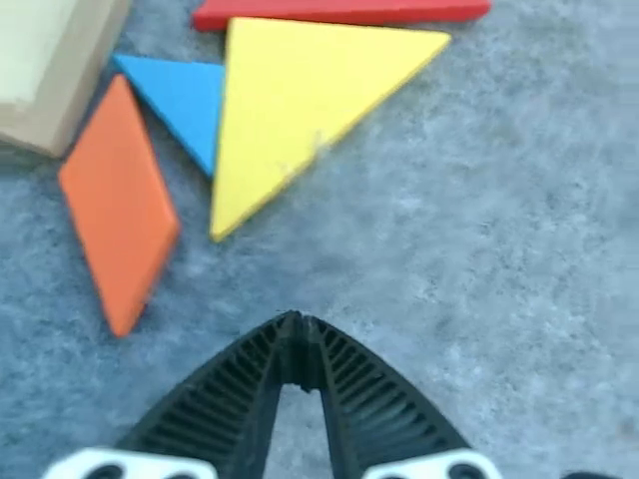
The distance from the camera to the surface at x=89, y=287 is 12.9 centimetres.
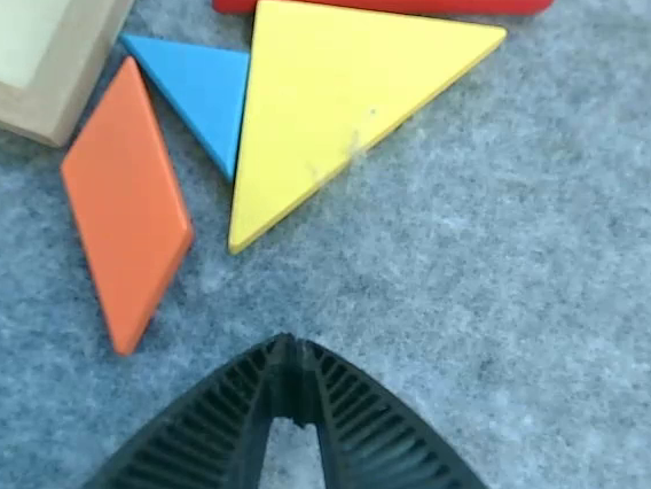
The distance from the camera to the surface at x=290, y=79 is 13.5 centimetres.
